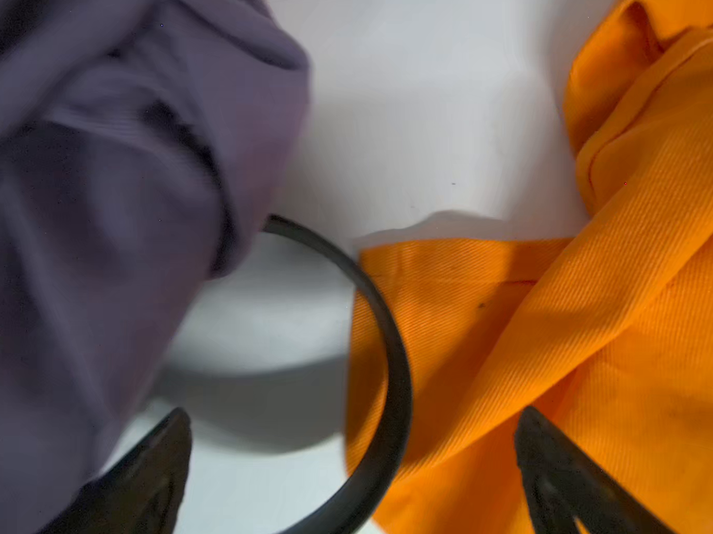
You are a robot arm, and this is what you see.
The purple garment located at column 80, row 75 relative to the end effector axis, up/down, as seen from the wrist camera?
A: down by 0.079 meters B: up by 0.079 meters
B: up by 0.079 meters
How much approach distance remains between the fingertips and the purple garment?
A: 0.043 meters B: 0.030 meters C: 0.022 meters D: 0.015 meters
A: 0.043 meters
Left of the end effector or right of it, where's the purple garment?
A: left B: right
A: left
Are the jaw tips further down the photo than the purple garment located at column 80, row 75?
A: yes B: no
A: yes
